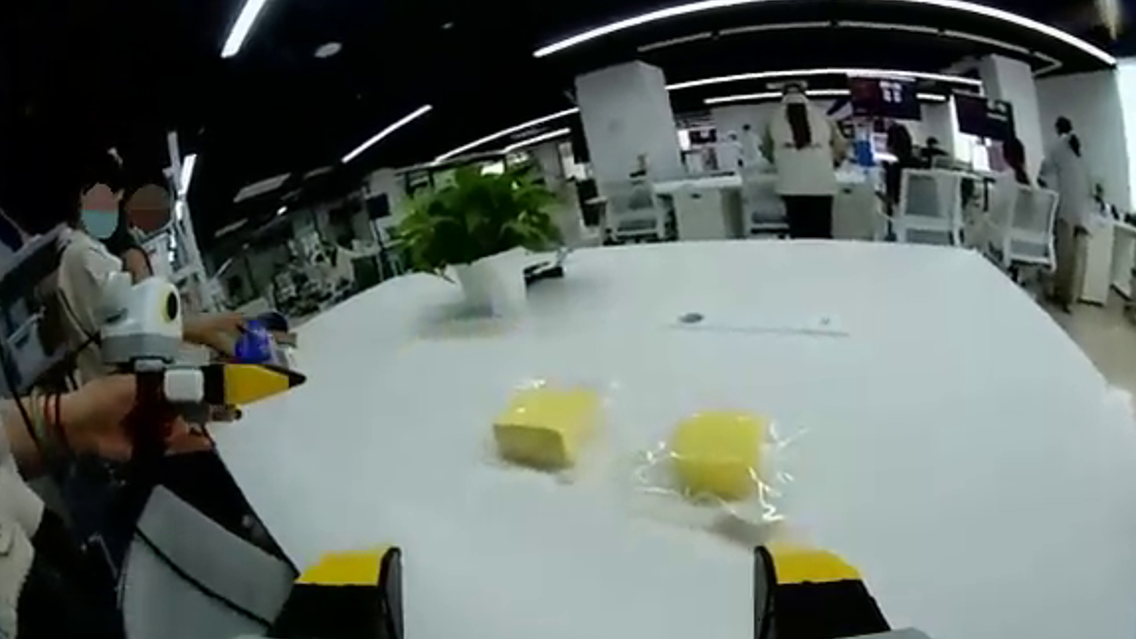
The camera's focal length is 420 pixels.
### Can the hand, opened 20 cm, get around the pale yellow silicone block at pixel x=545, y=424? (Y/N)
Y

